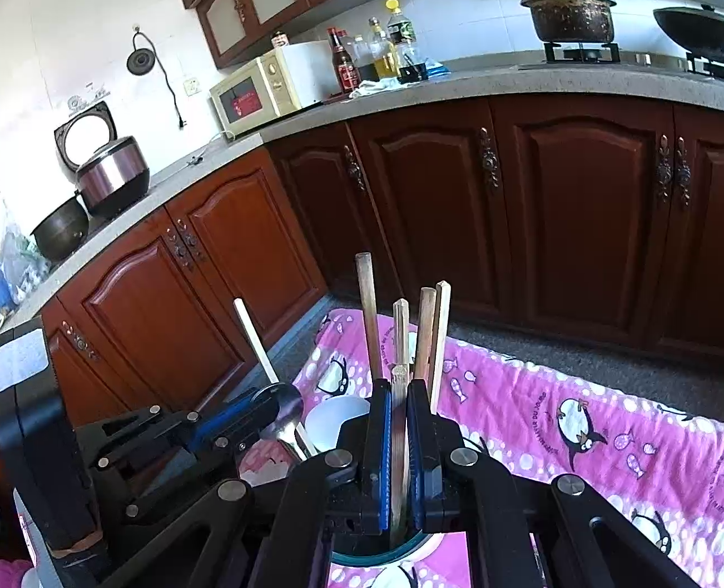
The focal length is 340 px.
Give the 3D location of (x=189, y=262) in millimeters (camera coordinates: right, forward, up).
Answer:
(-540, 977, 100)

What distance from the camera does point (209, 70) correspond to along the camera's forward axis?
1.315 m

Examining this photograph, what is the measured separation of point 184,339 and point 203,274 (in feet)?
0.711

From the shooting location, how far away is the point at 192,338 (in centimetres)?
101.7

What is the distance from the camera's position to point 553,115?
539mm

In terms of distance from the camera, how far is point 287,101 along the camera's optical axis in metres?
1.151

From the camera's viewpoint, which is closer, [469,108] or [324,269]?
[469,108]

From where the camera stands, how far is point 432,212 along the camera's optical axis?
2.950 ft

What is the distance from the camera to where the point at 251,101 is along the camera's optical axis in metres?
1.222

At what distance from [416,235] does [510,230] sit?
29.2 centimetres

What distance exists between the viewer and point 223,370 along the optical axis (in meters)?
1.128

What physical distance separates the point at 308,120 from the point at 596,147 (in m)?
0.770

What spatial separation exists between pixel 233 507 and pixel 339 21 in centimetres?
164.5

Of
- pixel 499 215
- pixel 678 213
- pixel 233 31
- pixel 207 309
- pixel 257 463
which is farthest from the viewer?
pixel 233 31

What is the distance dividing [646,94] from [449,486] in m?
0.701

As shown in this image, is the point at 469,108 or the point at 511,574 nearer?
the point at 511,574

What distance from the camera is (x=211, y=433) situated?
163 millimetres

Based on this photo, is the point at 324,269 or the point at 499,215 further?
the point at 324,269

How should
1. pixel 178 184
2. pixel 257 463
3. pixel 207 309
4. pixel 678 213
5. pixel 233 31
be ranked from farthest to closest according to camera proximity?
1. pixel 233 31
2. pixel 207 309
3. pixel 178 184
4. pixel 678 213
5. pixel 257 463

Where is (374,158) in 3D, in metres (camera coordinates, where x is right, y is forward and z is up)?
(0.029, 0.891, 0.373)

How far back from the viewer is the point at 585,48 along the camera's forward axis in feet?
1.844

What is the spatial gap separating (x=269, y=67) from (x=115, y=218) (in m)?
0.786

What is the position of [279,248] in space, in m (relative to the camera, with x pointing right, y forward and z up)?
(-0.306, 1.237, 0.169)
